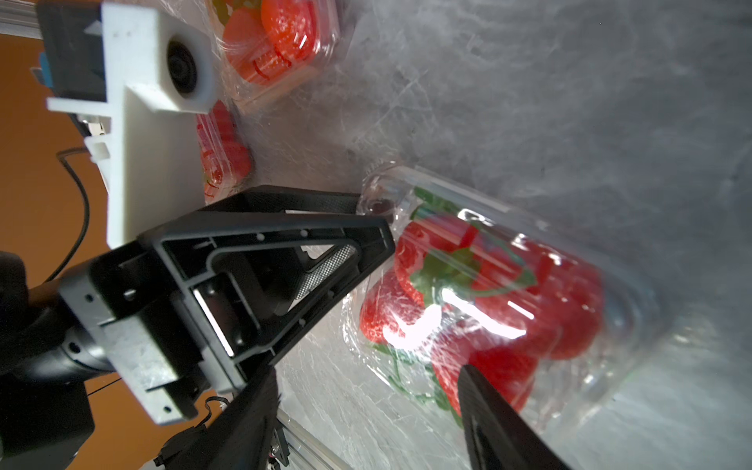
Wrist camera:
Give the lateral move that would center the gripper on the strawberry located at (463, 345). Report lengths in meters. A rough figure will do. 0.04 to the right
